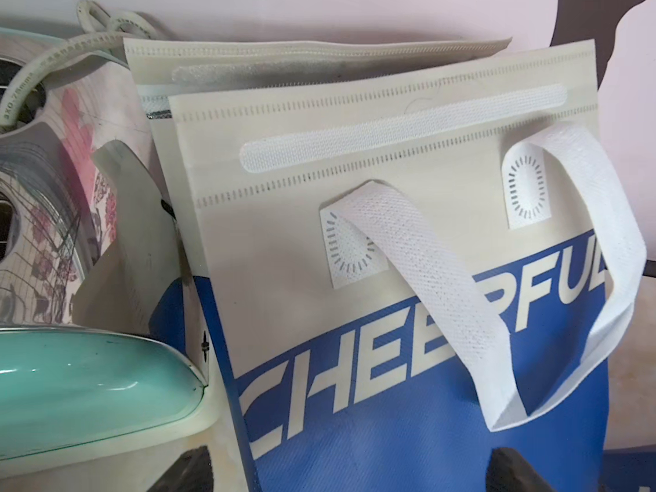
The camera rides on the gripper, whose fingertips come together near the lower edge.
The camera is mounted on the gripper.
Query: Find the left/right offset of the white handle seen at <377, 209> relative to the tips of the gripper. Round it.
Result: Should be 1 centimetre to the right.
Query: up or down in the picture so the gripper points at the white handle seen at <377, 209>
Result: The gripper should go up.
Query: How far forward along the gripper's pointing direction does the white handle seen at <377, 209> sit relative to the gripper's fingertips? Round it.
Result: 7 centimetres from the fingertips.
